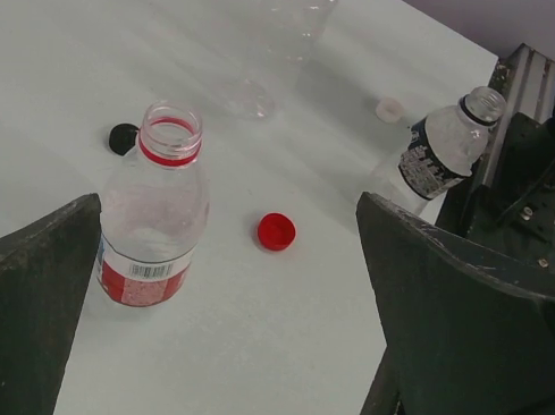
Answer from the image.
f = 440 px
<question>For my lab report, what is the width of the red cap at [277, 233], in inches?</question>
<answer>Roughly 1.4 inches.</answer>
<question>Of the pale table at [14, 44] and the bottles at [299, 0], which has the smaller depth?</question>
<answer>The bottles.</answer>
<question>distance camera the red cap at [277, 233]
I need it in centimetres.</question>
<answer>Roughly 38.8 centimetres.</answer>
